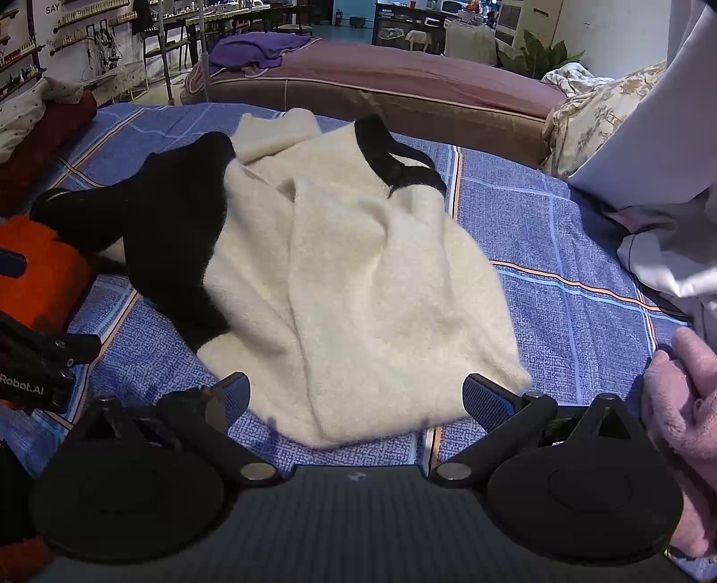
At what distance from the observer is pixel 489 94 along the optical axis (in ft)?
2.669

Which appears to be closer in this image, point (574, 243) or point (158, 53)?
point (574, 243)

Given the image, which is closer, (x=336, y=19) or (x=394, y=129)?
(x=394, y=129)

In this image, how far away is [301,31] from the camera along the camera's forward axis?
2772 millimetres

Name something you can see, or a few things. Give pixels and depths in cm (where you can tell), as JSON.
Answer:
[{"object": "cardigan", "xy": [368, 287], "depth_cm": 27.1}, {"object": "brown bed", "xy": [381, 85], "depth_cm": 79.7}, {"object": "purple cloth", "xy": [265, 49], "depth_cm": 80.7}, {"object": "black collar", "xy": [385, 157], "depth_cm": 37.4}, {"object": "pink sleeve", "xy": [685, 403]}]

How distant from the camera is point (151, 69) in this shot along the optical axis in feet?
8.369

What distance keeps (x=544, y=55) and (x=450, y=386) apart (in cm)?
219.4

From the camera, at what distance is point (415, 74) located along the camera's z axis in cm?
81.5

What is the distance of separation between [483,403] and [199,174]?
0.282 metres

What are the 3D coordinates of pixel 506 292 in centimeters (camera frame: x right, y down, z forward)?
(14.9, -0.3, 32.1)

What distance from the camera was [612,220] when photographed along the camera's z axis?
1.315 ft

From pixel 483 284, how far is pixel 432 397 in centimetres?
13.7

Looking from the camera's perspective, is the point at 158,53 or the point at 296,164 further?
the point at 158,53

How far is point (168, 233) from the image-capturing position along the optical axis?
231 mm

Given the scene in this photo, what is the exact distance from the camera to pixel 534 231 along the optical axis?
1.278 ft

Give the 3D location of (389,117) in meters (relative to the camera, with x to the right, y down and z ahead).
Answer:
(0.078, -0.502, 0.850)

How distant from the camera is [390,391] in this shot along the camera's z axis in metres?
0.225

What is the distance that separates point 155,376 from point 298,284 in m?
0.140
